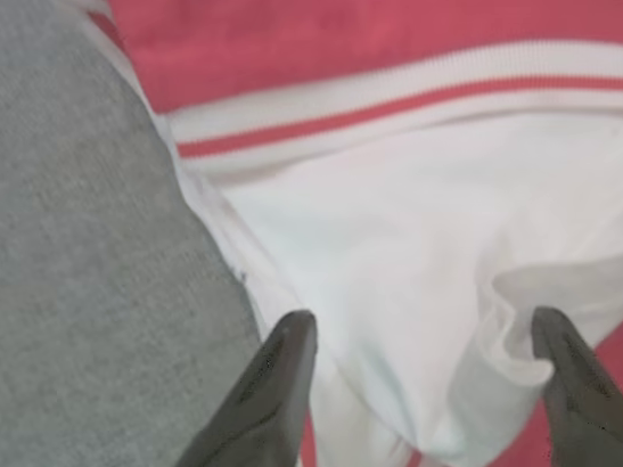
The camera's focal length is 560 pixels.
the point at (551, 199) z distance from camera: 11.5 centimeters
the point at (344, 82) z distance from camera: 14.1 centimeters
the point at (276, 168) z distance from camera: 14.0 centimeters
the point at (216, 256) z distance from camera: 14.8 centimeters
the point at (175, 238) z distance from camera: 15.1 centimeters
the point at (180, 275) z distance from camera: 14.7 centimeters
